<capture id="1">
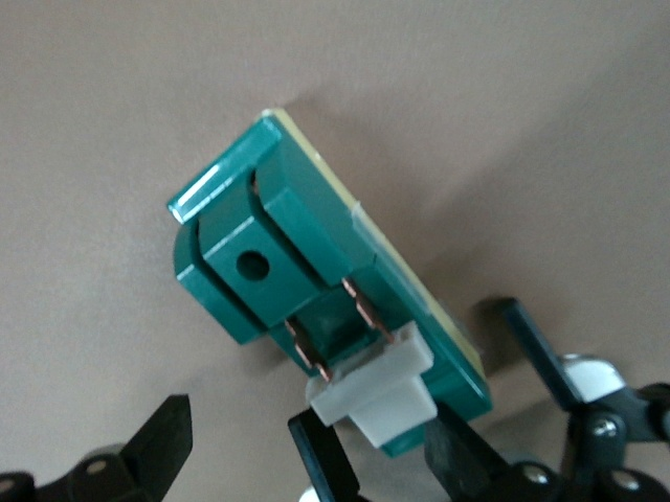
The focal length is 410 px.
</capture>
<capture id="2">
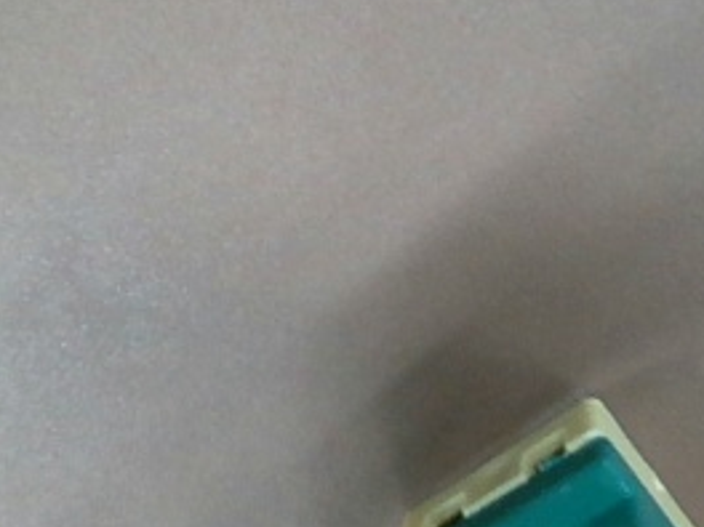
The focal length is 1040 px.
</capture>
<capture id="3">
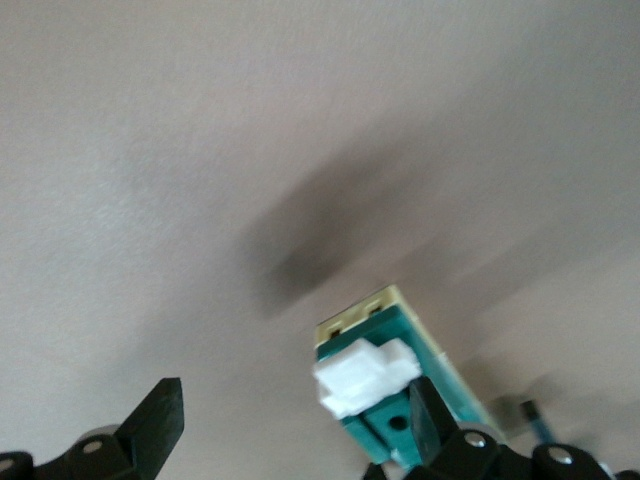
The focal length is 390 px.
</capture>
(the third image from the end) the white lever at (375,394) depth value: 11.9cm
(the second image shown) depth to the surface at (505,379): 18.6cm
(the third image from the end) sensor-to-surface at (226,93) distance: 13.5cm
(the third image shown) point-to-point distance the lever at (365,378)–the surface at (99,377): 16.2cm
